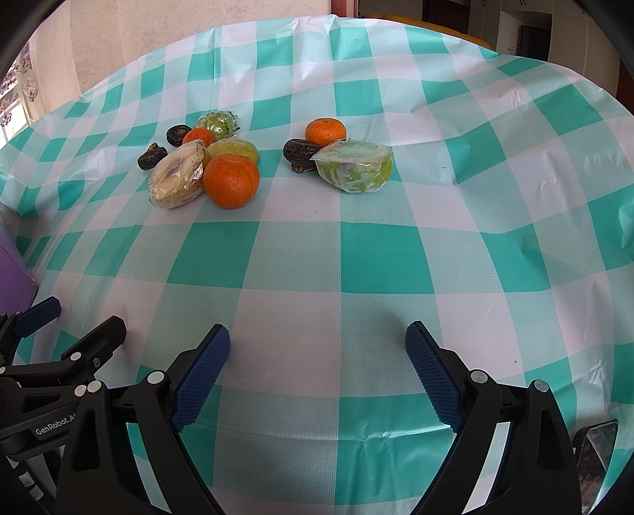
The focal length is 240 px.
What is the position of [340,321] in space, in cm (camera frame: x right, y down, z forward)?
(1.2, 3.1, 12.8)

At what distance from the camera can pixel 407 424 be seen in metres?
0.092

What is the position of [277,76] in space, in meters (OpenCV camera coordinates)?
(-0.059, -0.267, 0.271)

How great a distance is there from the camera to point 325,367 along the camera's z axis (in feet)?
0.369

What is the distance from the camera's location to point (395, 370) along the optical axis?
110mm

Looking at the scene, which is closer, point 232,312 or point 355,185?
point 232,312

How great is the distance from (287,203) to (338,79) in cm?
21.1

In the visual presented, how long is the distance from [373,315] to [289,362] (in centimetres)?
5.1

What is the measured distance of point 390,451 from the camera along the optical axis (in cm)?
8.5

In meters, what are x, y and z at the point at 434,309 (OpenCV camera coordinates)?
(0.067, 0.027, 0.129)

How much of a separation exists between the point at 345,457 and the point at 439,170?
9.44 inches

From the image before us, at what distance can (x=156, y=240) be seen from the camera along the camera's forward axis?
0.167m

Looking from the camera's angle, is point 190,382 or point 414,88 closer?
point 190,382

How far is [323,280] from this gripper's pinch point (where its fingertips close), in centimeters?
3.0

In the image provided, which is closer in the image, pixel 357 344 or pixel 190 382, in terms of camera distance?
pixel 190 382

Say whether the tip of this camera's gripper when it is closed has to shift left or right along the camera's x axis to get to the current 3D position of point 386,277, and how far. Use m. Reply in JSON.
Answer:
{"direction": "right", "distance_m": 0.040}

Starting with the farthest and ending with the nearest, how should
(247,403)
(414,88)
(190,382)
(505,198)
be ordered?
(414,88)
(505,198)
(247,403)
(190,382)

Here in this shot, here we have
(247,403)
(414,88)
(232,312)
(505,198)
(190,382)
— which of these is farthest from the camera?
(414,88)

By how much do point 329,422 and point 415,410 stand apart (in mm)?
42

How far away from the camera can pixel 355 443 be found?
0.088 m

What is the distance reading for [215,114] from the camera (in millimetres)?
242

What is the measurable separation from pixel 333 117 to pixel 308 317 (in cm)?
24.4

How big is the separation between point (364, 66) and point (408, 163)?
170 millimetres

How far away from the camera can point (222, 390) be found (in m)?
0.104

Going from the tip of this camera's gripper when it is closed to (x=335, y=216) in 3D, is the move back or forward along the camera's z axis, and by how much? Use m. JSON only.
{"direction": "forward", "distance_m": 0.047}

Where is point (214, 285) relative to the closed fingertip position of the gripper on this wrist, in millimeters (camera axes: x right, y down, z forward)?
(-66, -23, 13)

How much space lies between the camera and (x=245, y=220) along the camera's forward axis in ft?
0.576
